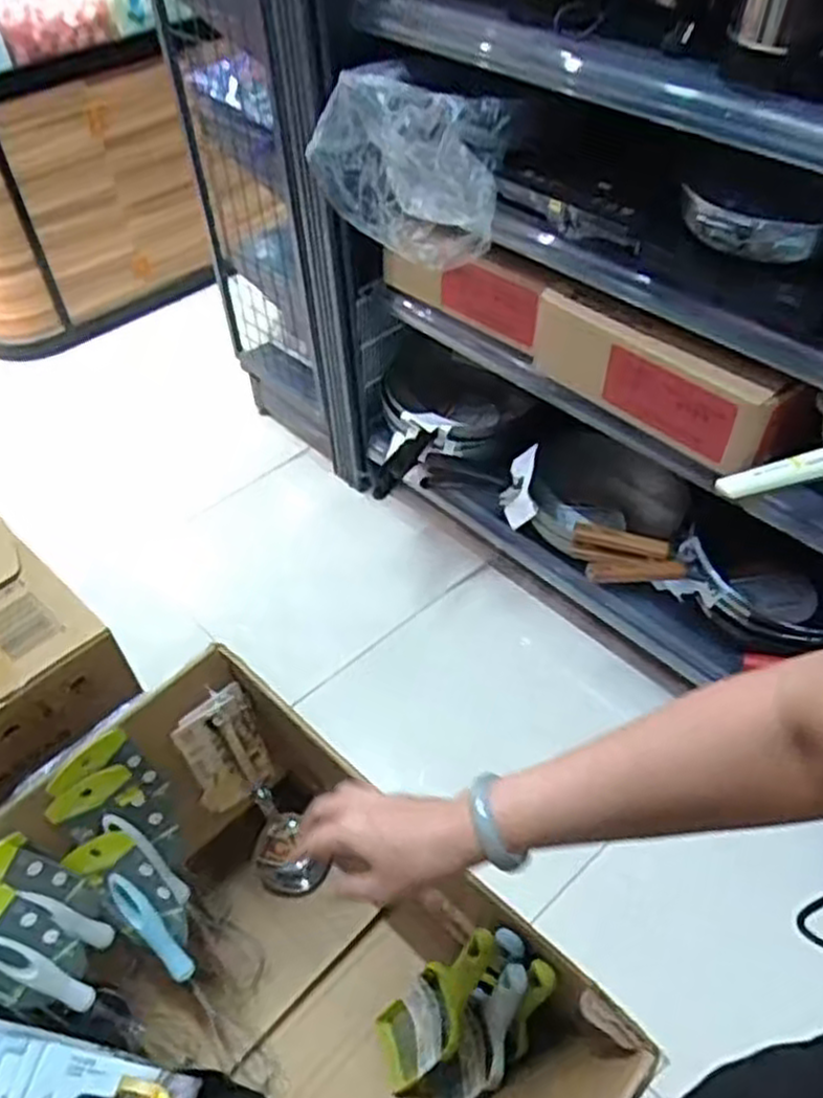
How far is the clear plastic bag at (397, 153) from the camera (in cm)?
125.4
